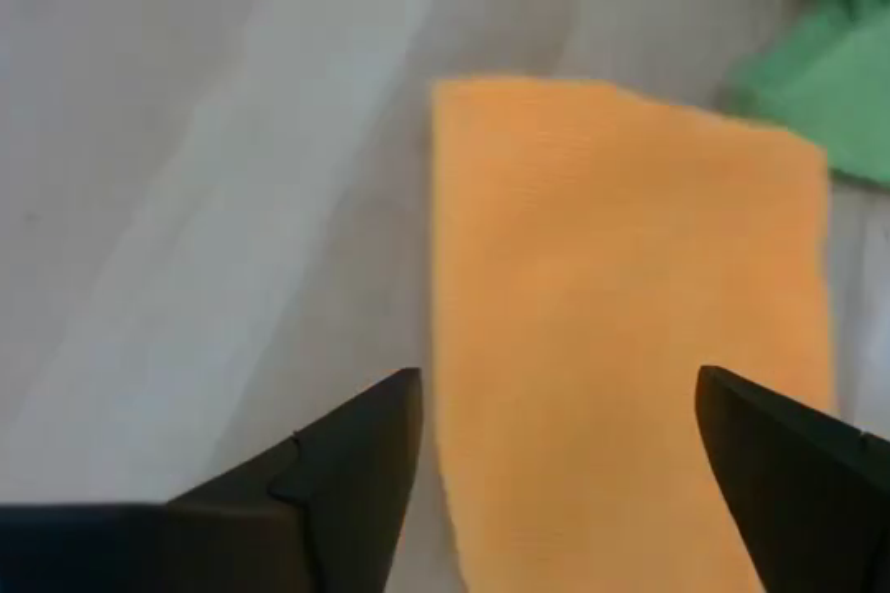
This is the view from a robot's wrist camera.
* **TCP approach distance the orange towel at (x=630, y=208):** 3.0 inches
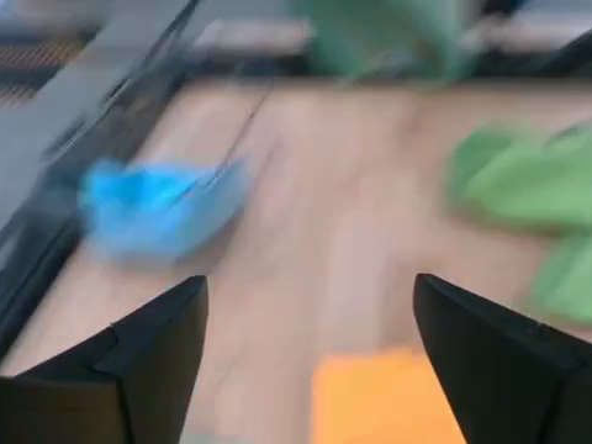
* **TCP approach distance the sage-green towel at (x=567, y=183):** 9.7 inches
